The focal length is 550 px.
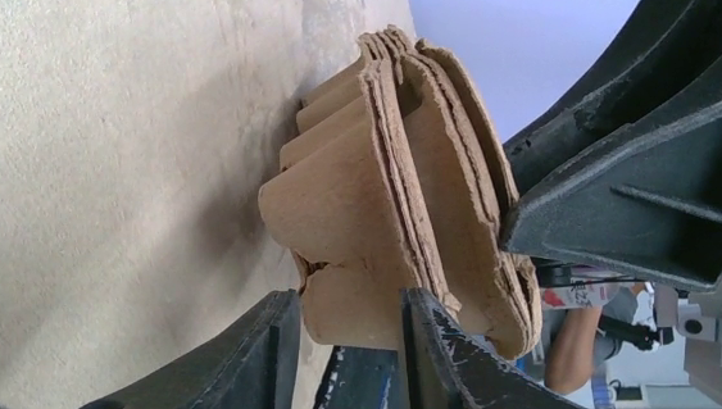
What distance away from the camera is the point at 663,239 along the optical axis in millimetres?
173

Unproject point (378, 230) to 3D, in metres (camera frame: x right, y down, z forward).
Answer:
(0.005, 0.007, 0.157)

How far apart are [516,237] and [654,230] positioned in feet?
0.184

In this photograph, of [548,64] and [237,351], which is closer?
[237,351]

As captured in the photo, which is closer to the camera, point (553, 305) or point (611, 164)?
point (611, 164)

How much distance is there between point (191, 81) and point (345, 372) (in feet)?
0.617

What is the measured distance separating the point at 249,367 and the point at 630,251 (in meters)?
0.128

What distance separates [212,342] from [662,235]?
142mm

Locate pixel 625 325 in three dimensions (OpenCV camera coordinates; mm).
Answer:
(693, 316, 1414)

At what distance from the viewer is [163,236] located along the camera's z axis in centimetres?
19.7

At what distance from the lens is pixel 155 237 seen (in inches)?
7.61

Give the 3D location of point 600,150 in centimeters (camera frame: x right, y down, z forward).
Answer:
(6.6, -1.5, 15.0)

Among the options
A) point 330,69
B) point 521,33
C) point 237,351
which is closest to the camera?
point 237,351

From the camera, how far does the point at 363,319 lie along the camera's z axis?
17.1 cm

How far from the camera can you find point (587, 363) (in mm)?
1382

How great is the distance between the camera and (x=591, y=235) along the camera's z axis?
16.0 cm

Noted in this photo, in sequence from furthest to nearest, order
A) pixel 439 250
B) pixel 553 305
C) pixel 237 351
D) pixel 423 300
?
pixel 553 305, pixel 439 250, pixel 423 300, pixel 237 351

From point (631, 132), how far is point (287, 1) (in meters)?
0.228

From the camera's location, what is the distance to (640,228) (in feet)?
0.548

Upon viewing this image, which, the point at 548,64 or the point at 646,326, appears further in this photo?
the point at 646,326

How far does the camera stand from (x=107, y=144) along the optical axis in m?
0.178

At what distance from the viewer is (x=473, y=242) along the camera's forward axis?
151 mm

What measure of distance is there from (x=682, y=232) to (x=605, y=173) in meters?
0.046
